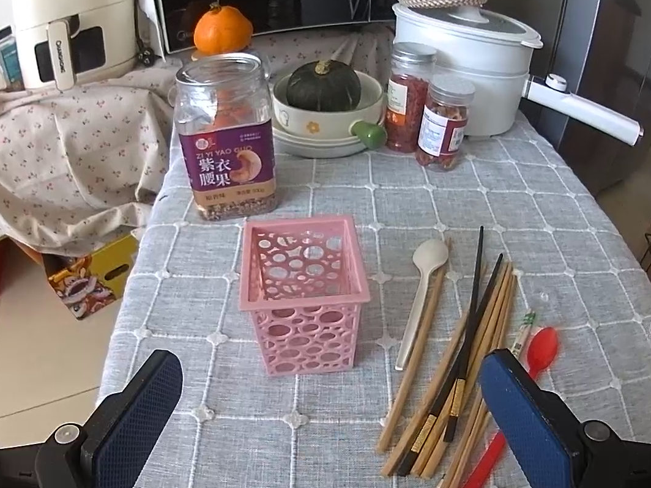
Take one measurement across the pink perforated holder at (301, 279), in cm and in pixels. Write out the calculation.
Real span ~ 11.8 cm
Edge pixels: (298, 219), (309, 372)
Span in the image = sqrt((309 - 298)**2 + (372 - 219)**2) = 153 px
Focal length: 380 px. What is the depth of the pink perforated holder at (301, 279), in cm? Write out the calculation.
Depth = focal length * real span / span in the image = 380 * 11.8 / 153 = 29.3 cm
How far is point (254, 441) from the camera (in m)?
0.246
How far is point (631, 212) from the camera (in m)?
0.926
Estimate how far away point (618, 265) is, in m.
0.365
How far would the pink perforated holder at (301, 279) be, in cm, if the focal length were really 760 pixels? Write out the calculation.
Depth = focal length * real span / span in the image = 760 * 11.8 / 153 = 58.6 cm
